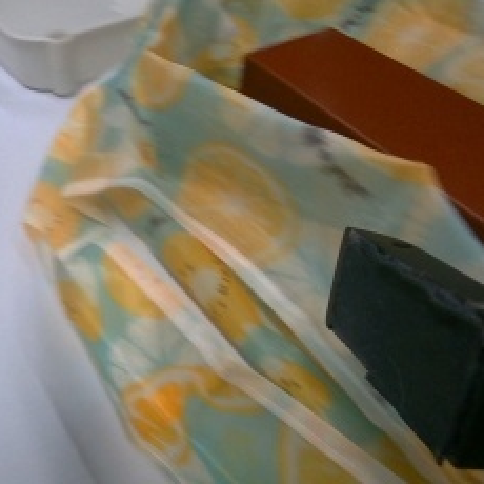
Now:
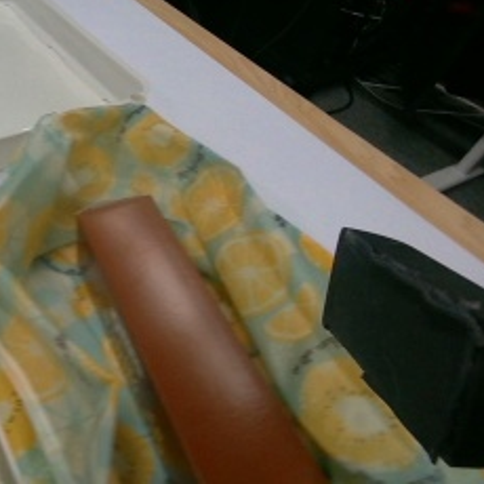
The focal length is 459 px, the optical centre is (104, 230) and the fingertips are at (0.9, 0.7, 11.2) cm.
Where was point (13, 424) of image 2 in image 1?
[227, 295]
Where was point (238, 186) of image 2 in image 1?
out of view
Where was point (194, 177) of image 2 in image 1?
[372, 18]
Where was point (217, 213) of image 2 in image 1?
[424, 41]
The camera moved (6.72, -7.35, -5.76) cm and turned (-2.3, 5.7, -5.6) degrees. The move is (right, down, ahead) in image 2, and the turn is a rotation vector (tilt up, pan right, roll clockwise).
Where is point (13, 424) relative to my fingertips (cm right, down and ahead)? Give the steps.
Match in image 1: (227, 295)
Lens distortion: small
Without the rotation = (227, 295) rotated by (2.3, -5.7, 5.6) degrees = (173, 284)
Parallax in x = 173 - 13 = 160 px
Pixels from centre = 173 - 104 = 69 px
Depth = (focal length * move right - pixels from centre * move ahead) / parallax = (459 * 6.72 - 69 * (-5.76)) / 160 = (3084.48 - (-397.44)) / 160 = 3481.92 / 160 = 21.8 cm
Right of the camera = (x - centre x) * depth / focal length = (13 - 104) * 21.8 / 459 = -4.3 cm
Down from the camera = (y - centre y) * depth / focal length = (424 - 230) * 21.8 / 459 = 9.2 cm
Offset = (right, down, depth) - fingertips = (-4.3, 9.2, 21.8) - (0.9, 0.7, 11.2) = (-5.2, 8.5, 10.6) cm
Between the fingers? no
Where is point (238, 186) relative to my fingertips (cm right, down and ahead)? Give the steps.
Match in image 1: out of view, so can't triangulate
Depth ~ 27.5 cm
Right of the camera = (x - centre x) * depth / focal length = (238 - 104) * 27.5 / 459 = 8.0 cm
Down from the camera = (y - centre y) * depth / focal length = (186 - 230) * 27.5 / 459 = -2.6 cm
Offset = (right, down, depth) - fingertips = (8.0, -2.6, 27.5) - (0.9, 0.7, 11.2) = (7.1, -3.3, 16.3) cm
Between the fingers? no
